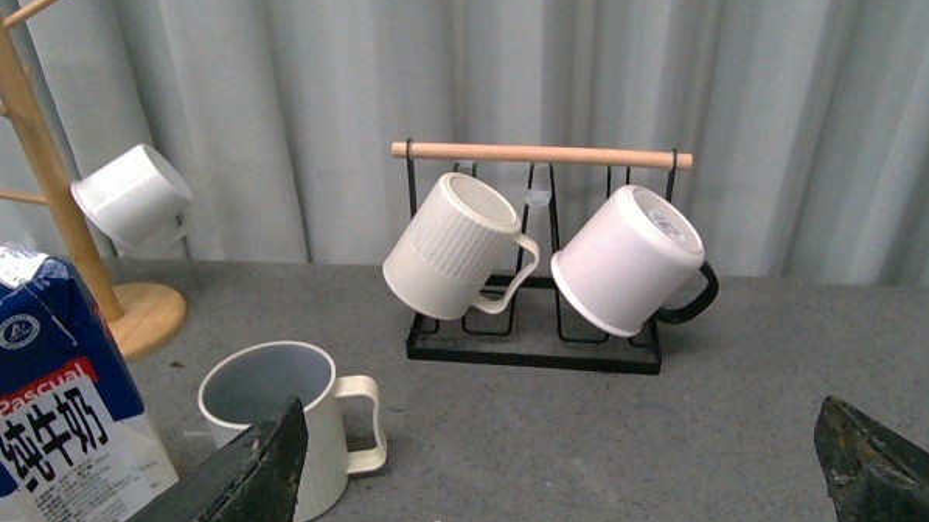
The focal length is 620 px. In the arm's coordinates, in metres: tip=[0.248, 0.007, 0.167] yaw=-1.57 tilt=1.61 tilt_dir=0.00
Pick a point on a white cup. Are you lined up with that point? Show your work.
White cup: at (463, 227)
Spot straight below the gripper: below the image
Gap right in the image: about -0.039 m
Gap up in the image: about 0.354 m
Image right, in the arm's axes = (cos(yaw), sin(yaw)) = (cos(-1.57), sin(-1.57)) = (0.001, -1.000)
Image up, in the arm's axes = (-sin(yaw), cos(yaw)) = (1.000, 0.001)
Move = gap right * image right + gap up * image up = -0.039 * (0.001, -1.000) + 0.354 * (1.000, 0.001) = (0.354, 0.039) m
Goal = tip + move = (0.248, 0.007) + (0.354, 0.039) = (0.602, 0.046) m
Distance to move = sqrt(0.354^2 + 0.039^2) = 0.356 m
Lined up (within 0.02 m)? 0.356 >= 0.02, so no
